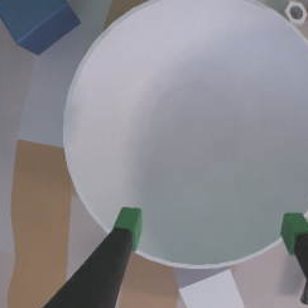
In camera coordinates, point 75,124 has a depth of 7.8 inches.
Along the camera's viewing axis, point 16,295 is 10.6 inches out.
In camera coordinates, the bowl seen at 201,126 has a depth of 9.9 inches.
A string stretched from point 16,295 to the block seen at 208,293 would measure 7.0 inches.
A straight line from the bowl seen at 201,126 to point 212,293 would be 5.1 inches long.
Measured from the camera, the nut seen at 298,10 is 9.4 inches away.
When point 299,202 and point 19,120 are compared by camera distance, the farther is point 19,120.
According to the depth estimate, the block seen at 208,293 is 9.1 inches from the camera.
